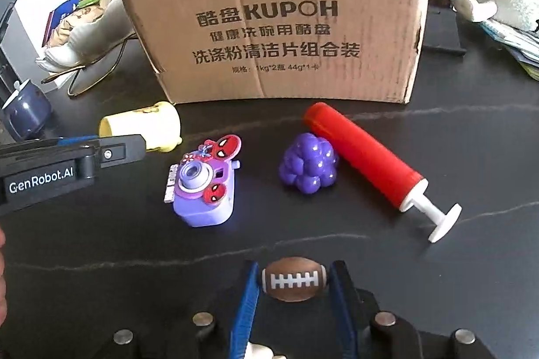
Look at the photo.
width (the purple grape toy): 3.6 cm
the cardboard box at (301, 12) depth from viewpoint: 15.4 cm
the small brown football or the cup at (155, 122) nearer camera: The small brown football
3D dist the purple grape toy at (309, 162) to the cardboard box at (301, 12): 10.7 cm
